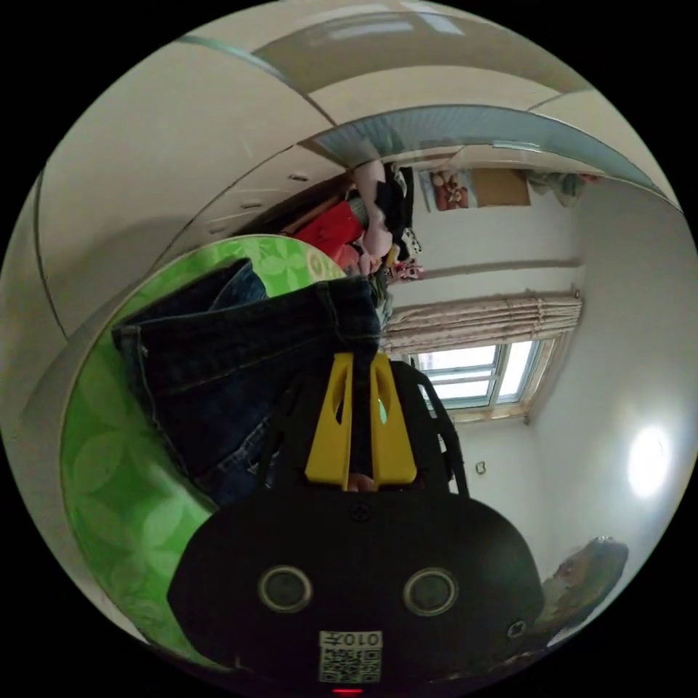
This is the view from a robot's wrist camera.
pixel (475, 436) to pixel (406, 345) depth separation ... 2.6 feet
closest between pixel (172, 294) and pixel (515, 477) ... pixel (172, 294)
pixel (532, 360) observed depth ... 7.3 feet
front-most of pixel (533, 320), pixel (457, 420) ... pixel (533, 320)
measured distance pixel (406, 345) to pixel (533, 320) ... 4.7 feet
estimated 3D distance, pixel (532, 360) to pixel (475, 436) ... 5.2 feet
